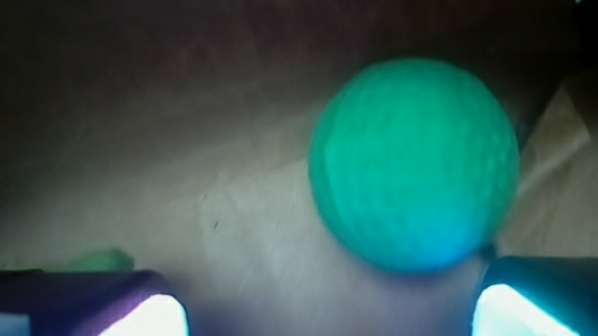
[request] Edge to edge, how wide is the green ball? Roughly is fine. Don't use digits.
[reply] four centimetres
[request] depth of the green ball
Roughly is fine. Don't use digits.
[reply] six centimetres
